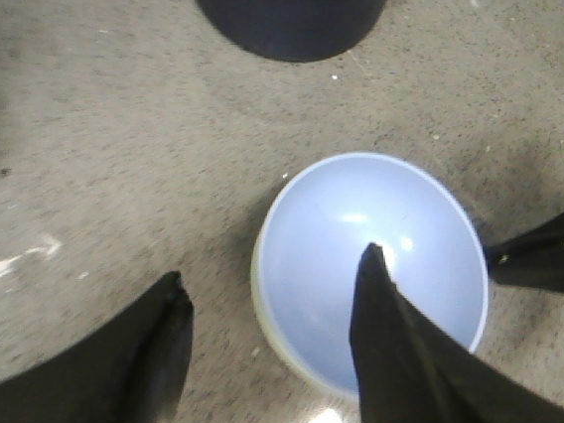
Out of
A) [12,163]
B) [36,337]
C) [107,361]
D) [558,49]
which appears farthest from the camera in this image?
[558,49]

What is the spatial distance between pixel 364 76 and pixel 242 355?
223mm

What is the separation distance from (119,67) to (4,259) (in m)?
0.15

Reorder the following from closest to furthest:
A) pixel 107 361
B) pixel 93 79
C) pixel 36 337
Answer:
1. pixel 107 361
2. pixel 36 337
3. pixel 93 79

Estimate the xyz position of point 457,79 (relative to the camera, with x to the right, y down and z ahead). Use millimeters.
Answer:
(137, -103, 383)

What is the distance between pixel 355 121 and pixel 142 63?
0.532 ft

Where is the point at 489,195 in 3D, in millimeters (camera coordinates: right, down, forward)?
(149, -12, 354)

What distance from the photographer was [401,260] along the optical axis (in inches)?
12.86

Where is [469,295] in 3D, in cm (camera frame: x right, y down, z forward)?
(10.8, 4.8, 28.5)

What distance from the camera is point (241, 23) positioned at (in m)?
0.34

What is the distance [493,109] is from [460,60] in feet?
0.16

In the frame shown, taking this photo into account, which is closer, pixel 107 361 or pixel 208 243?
pixel 107 361

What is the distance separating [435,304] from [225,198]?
15.0 cm

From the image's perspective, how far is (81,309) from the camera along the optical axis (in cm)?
29.7

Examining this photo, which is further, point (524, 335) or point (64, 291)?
point (524, 335)

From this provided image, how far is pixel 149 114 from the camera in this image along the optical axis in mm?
344

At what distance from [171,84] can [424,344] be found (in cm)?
31.1

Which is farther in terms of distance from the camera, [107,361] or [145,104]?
[145,104]

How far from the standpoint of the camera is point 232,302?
1.020 feet

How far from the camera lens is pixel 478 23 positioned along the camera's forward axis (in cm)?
40.3

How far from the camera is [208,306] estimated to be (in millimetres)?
308

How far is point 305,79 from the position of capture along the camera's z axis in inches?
14.47

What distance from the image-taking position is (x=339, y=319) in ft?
1.01
